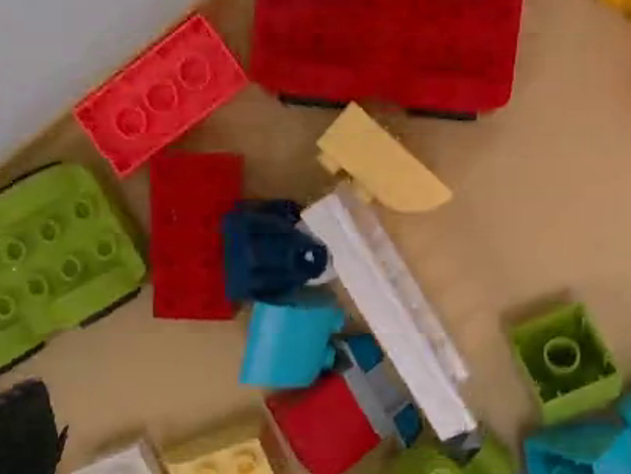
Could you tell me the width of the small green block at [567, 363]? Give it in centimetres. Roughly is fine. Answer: 3cm.
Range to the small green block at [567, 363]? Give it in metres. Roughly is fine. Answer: 0.23m.
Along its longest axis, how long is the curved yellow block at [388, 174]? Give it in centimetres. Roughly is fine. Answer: 4cm.
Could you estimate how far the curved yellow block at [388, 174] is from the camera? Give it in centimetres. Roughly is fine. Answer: 22cm.
